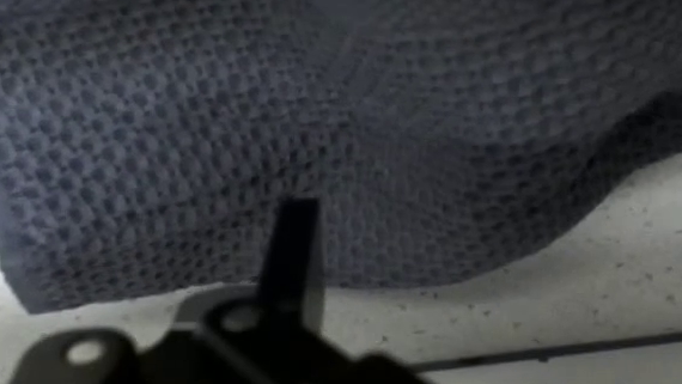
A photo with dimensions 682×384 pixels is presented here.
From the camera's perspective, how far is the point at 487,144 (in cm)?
18.8

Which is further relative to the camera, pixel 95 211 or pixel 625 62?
pixel 95 211

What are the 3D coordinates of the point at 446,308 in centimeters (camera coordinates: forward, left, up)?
(30.0, -3.6, -3.9)

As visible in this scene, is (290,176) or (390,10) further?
(290,176)

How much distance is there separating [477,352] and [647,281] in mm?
65

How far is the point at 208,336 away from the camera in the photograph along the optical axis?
0.11 meters

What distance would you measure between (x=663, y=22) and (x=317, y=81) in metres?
0.08

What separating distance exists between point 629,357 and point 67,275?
19.8 centimetres

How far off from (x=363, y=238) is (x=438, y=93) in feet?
0.21

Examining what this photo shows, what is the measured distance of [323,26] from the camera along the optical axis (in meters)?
0.19

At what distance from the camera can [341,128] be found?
21.6cm

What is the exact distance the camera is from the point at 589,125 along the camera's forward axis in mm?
179

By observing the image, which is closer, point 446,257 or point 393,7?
point 393,7

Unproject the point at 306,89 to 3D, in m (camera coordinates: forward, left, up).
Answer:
(0.208, 0.008, 0.025)

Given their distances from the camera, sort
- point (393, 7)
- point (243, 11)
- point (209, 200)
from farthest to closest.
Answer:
1. point (209, 200)
2. point (243, 11)
3. point (393, 7)

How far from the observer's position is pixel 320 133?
0.22 metres

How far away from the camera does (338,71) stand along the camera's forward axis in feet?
0.65

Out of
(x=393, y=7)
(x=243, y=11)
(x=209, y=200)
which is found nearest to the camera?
(x=393, y=7)

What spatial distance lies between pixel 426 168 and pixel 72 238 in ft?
0.28

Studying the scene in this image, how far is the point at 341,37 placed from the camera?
186mm

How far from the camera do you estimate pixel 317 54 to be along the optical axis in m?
0.20

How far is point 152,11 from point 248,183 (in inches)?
1.95

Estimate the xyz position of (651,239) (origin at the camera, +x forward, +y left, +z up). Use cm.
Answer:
(28.0, -10.1, -1.6)
